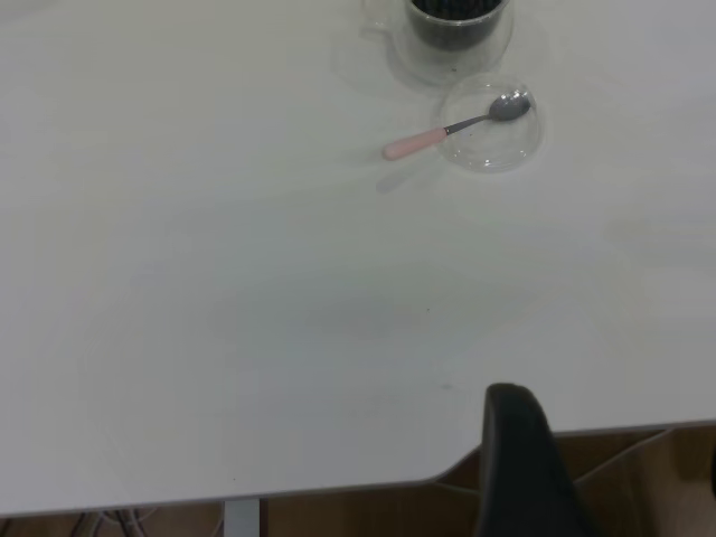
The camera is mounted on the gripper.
Pixel <520, 121> lies at roughly 0.56 m from the camera.
From where the picture was taken, pixel <10, 264> is about 0.53 m away.
Given pixel <218, 48> and pixel <375, 417>, the farther one from the lens is pixel <218, 48>.
In this image, the depth of pixel <619, 455> is roughly 1.14 m.
Relative to the camera, pixel <24, 328> sits at a depth of 0.50 m.
Looking through the camera, pixel <75, 472> is about 0.46 m away.
As the crow flies, pixel <10, 264> to pixel <520, 121> is 0.42 m.
In the real scene, pixel <75, 472> and pixel <218, 48> are separated by 0.37 m, point to point.
